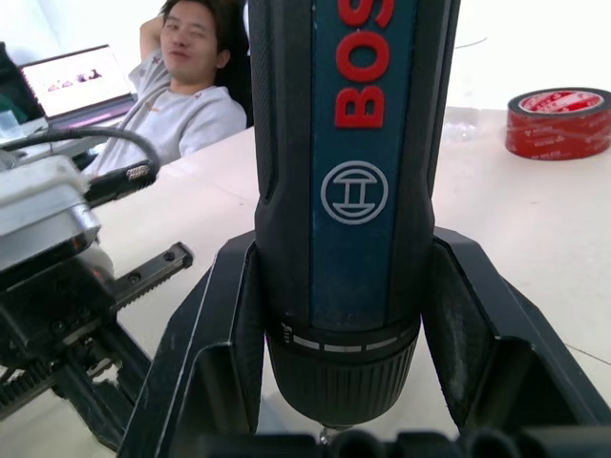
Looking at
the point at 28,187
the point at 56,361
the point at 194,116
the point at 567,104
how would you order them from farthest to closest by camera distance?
the point at 194,116 → the point at 567,104 → the point at 56,361 → the point at 28,187

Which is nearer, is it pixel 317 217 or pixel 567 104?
pixel 317 217

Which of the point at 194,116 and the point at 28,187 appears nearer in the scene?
the point at 28,187

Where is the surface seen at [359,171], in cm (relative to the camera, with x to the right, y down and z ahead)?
(1.0, -0.9, 6.5)

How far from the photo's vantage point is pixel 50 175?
0.11 meters

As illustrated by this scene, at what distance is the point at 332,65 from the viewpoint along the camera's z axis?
0.06 meters

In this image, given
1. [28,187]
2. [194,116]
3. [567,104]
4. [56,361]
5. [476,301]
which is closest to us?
[476,301]

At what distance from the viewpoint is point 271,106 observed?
2.52 inches

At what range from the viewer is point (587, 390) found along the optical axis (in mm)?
55

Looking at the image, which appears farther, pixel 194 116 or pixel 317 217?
pixel 194 116

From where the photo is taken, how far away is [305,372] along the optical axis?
8.2 cm

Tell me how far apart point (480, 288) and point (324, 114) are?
0.131 feet

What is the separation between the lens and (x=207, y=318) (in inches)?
2.43

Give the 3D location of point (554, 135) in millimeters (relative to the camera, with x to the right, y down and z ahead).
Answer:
(276, -99, 408)

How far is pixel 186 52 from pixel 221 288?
0.99 metres

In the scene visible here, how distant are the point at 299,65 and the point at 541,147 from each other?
45.4cm

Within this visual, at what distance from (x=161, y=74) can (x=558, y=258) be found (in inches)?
40.66

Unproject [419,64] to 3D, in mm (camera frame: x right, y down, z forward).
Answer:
(19, -26, 60)

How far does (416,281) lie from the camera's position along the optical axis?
76 mm

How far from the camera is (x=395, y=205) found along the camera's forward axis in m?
0.07

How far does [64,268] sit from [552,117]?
1.523ft

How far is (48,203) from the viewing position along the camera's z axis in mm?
108

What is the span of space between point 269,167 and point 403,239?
2.8cm
